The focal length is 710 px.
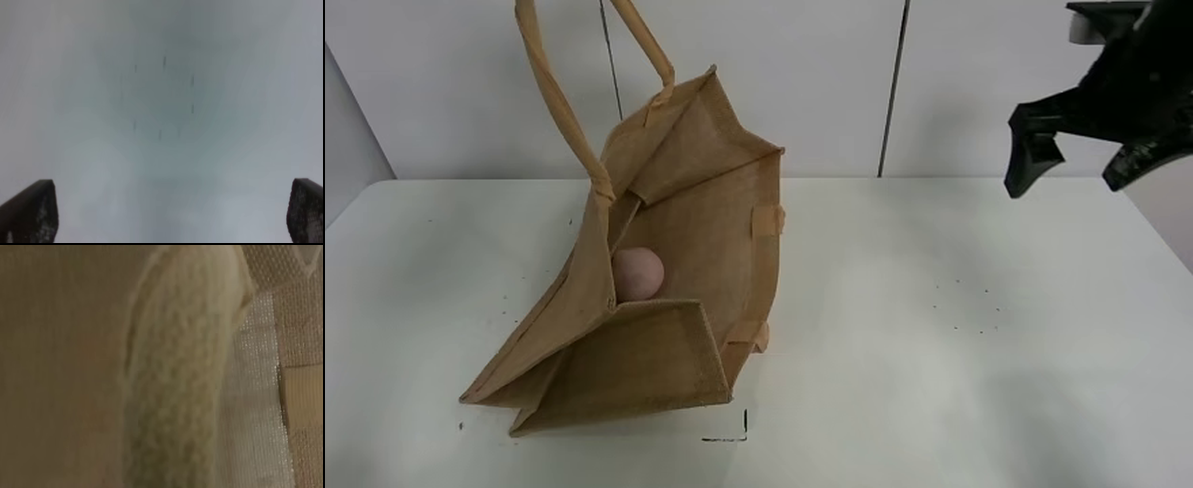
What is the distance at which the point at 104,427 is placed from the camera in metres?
0.404

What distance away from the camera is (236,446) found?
0.456 m

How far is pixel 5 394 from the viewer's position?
0.431 metres

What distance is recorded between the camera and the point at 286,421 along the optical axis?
1.541ft

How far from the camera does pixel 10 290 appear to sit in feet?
1.429

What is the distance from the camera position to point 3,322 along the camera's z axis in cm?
43.7

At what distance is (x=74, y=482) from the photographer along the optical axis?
0.406 meters

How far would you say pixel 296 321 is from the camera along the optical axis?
18.91 inches

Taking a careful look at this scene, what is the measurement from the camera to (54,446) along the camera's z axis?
1.356ft

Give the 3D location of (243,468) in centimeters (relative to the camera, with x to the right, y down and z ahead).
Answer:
(5.2, 6.5, 45.6)
